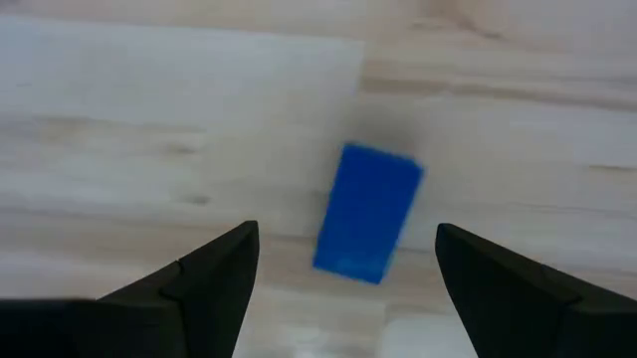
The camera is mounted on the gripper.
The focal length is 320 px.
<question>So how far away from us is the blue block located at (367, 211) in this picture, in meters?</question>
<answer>0.148 meters.</answer>
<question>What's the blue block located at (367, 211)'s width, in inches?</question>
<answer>1.4 inches.</answer>
